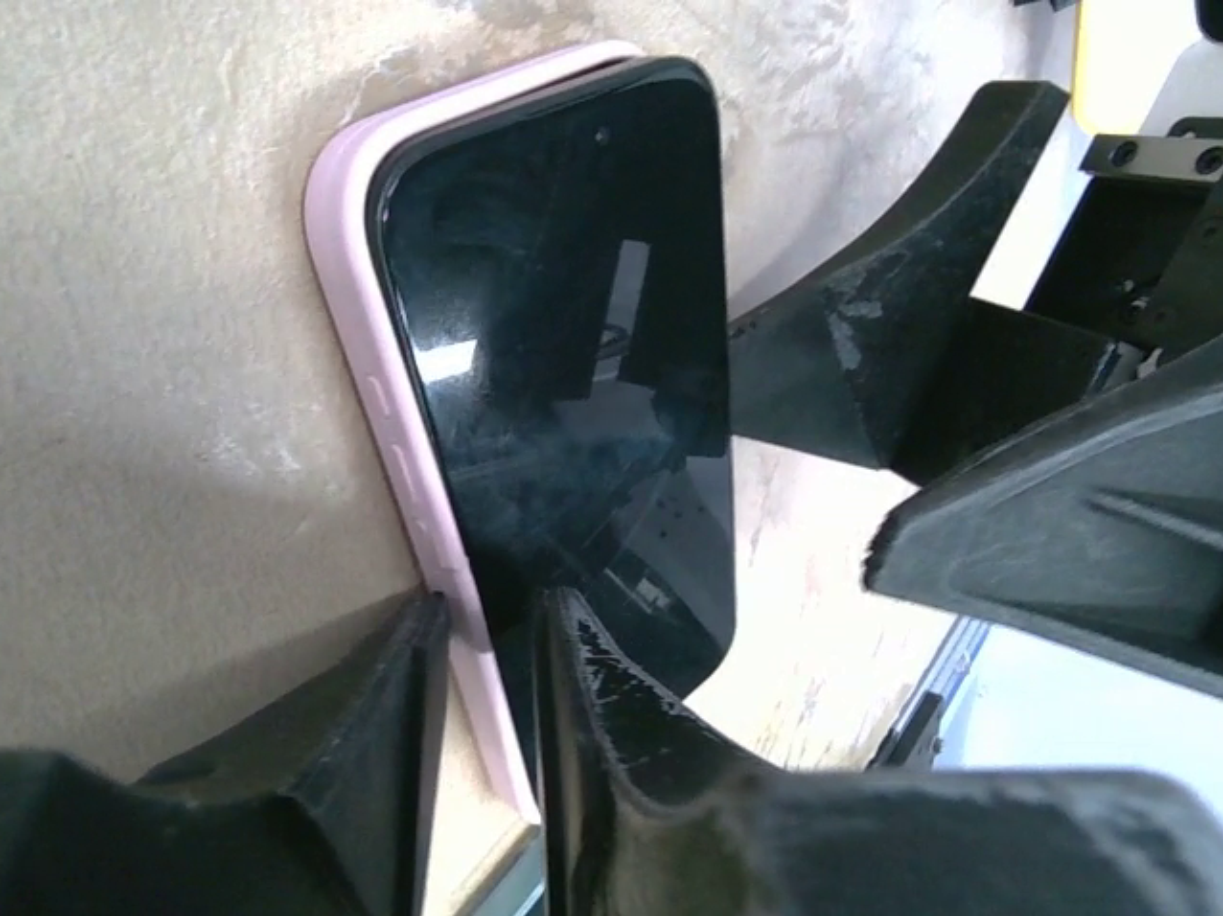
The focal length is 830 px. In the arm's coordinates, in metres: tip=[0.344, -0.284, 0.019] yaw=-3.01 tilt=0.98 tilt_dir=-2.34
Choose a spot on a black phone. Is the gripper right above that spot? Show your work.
Black phone: at (543, 209)
Spot straight below the gripper: (492, 606)
Gap right in the image ~ 0.003 m
Gap up in the image ~ 0.068 m
Image right, in the arm's axes = (cos(yaw), sin(yaw)) = (cos(-3.01), sin(-3.01)) = (-0.991, -0.131)
Image up, in the arm's axes = (-sin(yaw), cos(yaw)) = (0.131, -0.991)
Move = gap right * image right + gap up * image up = 0.003 * (-0.991, -0.131) + 0.068 * (0.131, -0.991) = (0.006, -0.068) m
Target = tip + move = (0.344, -0.284) + (0.006, -0.068) = (0.350, -0.352) m
Distance to move = sqrt(0.006**2 + (-0.068)**2) = 0.068 m
Lined up (within 0.02 m)? 0.068 >= 0.02, so no
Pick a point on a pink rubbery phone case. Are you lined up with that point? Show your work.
Pink rubbery phone case: at (363, 144)
Spot straight below the gripper: (492, 606)
Gap right in the image ~ -0.023 m
Gap up in the image ~ 0.076 m
Image right, in the arm's axes = (cos(yaw), sin(yaw)) = (cos(-3.01), sin(-3.01)) = (-0.991, -0.131)
Image up, in the arm's axes = (-sin(yaw), cos(yaw)) = (0.131, -0.991)
Move = gap right * image right + gap up * image up = -0.023 * (-0.991, -0.131) + 0.076 * (0.131, -0.991) = (0.033, -0.072) m
Target = tip + move = (0.344, -0.284) + (0.033, -0.072) = (0.377, -0.356) m
Distance to move = sqrt(0.033**2 + (-0.072)**2) = 0.079 m
Lined up (within 0.02 m)? 0.079 >= 0.02, so no
